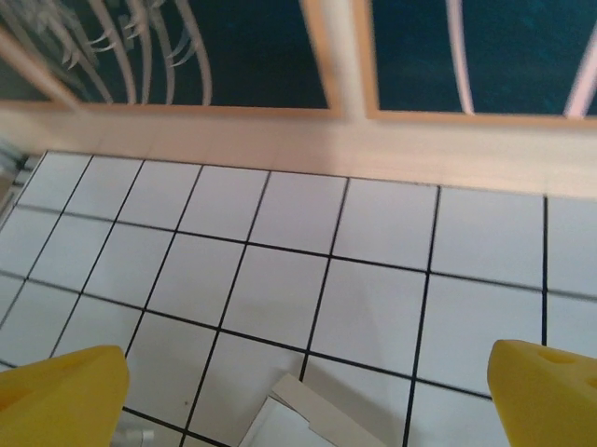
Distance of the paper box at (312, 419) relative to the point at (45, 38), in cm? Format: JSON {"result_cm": 43.3}
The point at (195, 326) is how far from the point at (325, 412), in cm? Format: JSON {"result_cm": 16.3}
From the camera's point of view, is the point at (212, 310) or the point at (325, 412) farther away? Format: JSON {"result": "point at (212, 310)"}
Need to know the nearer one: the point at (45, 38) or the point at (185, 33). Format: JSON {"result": "point at (185, 33)"}
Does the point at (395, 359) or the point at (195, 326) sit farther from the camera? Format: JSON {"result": "point at (195, 326)"}
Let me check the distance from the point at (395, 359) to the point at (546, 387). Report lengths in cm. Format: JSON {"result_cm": 27.9}
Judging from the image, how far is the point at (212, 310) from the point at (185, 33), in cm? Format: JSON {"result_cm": 26.9}
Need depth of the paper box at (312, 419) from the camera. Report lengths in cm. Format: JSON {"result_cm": 33.1}
